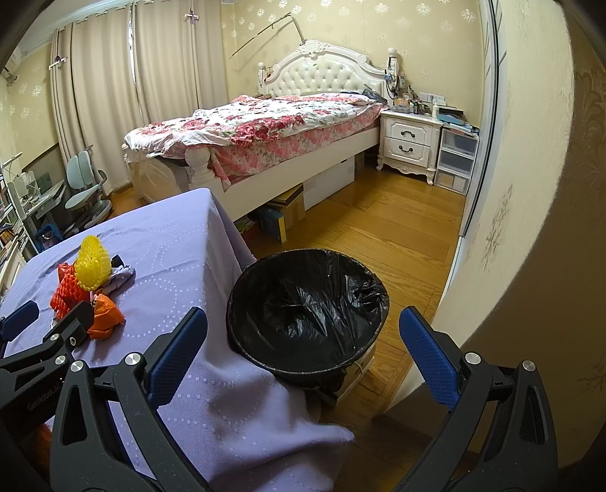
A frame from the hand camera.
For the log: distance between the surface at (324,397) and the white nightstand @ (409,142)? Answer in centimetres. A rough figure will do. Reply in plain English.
roughly 186 centimetres
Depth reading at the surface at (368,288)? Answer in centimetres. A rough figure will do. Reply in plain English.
Estimated at 40 centimetres.
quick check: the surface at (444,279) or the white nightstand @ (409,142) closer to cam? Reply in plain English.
Should be the surface at (444,279).
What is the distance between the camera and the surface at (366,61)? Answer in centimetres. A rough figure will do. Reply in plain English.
About 173 centimetres.
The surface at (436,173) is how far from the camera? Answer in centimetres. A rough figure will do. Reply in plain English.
Looks like 169 centimetres.
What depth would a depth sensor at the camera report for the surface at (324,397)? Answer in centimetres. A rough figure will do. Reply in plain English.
55 centimetres from the camera.
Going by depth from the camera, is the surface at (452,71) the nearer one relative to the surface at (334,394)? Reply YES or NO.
NO
